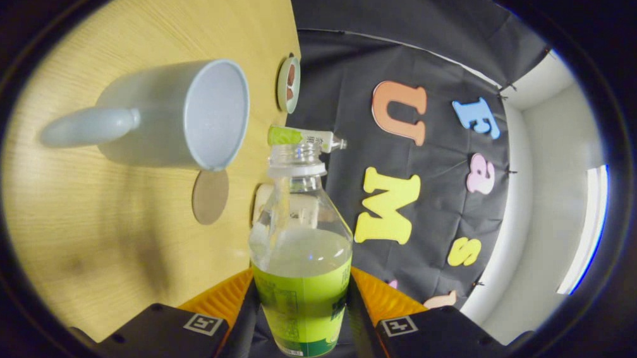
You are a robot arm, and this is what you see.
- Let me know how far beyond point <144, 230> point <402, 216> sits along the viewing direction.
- Around 652 millimetres deeper.
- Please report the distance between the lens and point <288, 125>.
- The depth is 742 millimetres.
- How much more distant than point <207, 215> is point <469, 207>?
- 554 millimetres more distance.
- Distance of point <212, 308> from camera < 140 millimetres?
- yes
